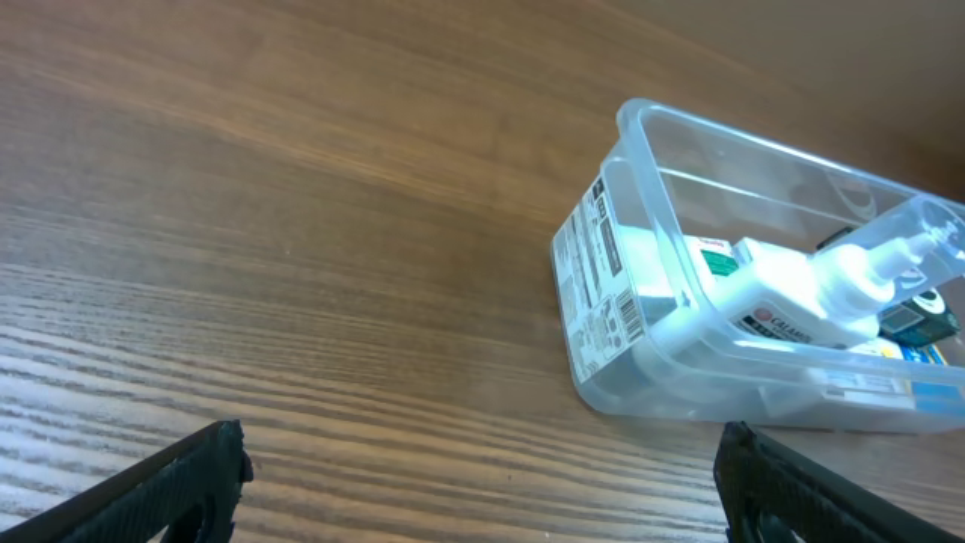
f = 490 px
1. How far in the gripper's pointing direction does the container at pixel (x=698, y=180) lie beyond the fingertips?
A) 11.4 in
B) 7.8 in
B
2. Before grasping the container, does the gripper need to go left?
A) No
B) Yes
A
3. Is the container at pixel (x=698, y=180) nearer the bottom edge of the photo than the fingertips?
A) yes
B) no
B
